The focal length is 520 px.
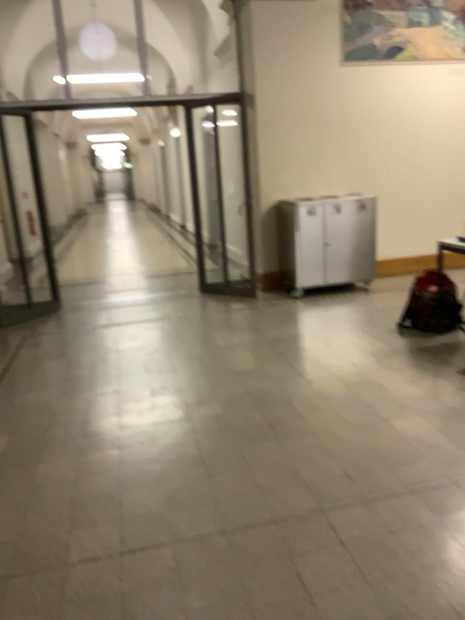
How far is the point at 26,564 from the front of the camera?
1.93 metres

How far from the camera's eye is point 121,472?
2482 mm

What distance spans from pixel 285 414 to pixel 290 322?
5.88 feet

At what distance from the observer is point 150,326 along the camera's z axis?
485 centimetres

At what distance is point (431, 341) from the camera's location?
395 centimetres

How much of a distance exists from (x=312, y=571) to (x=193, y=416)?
1.35 m

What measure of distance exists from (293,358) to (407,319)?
3.67ft

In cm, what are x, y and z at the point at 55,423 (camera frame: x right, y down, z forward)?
(-103, 71, 304)

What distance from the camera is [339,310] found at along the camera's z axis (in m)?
4.88

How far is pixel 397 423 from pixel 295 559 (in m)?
1.14

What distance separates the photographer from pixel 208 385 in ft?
11.4

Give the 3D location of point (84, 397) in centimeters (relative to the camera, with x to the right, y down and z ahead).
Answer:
(-96, 61, 339)

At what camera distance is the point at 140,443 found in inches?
108

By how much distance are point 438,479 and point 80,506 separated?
5.12 feet

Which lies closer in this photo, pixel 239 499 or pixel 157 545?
pixel 157 545

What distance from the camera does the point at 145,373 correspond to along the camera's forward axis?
3.75m

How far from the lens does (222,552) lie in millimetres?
1914

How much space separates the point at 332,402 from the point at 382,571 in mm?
1340

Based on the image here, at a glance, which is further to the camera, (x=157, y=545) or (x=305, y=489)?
(x=305, y=489)

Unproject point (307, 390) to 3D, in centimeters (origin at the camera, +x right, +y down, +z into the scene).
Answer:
(48, 54, 326)
